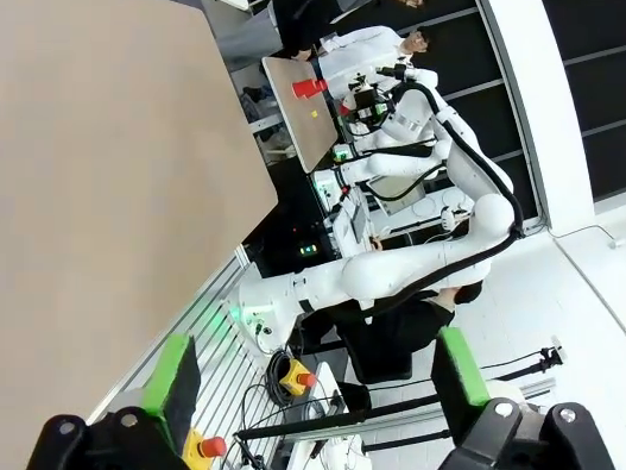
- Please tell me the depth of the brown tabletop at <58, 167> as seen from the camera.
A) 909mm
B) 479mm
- B
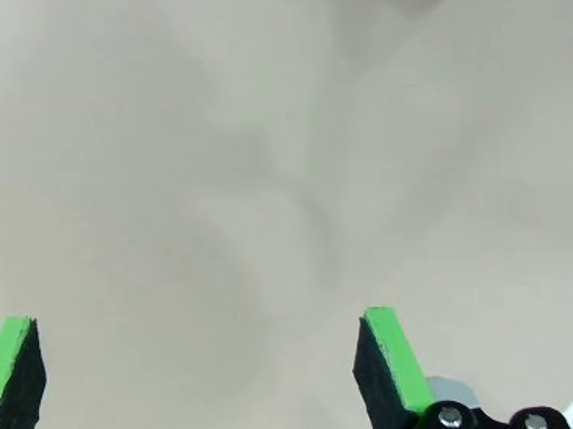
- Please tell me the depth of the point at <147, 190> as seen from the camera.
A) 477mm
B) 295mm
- B
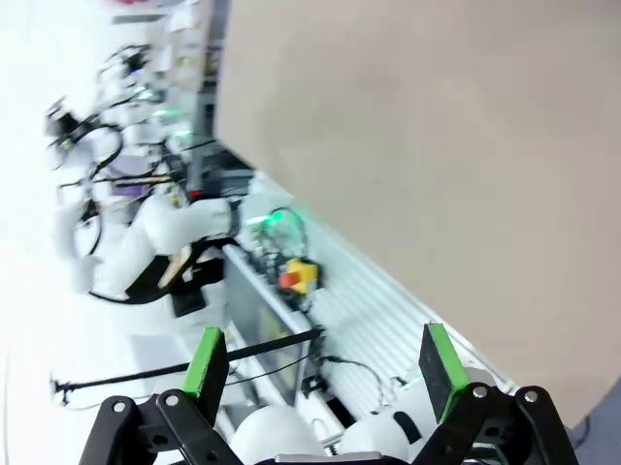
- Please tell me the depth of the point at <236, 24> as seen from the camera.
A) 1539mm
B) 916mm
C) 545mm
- B
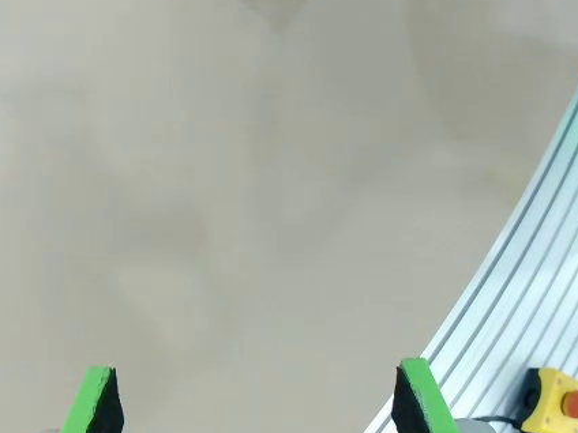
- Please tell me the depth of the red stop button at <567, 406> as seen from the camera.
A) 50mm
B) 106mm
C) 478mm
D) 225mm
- C
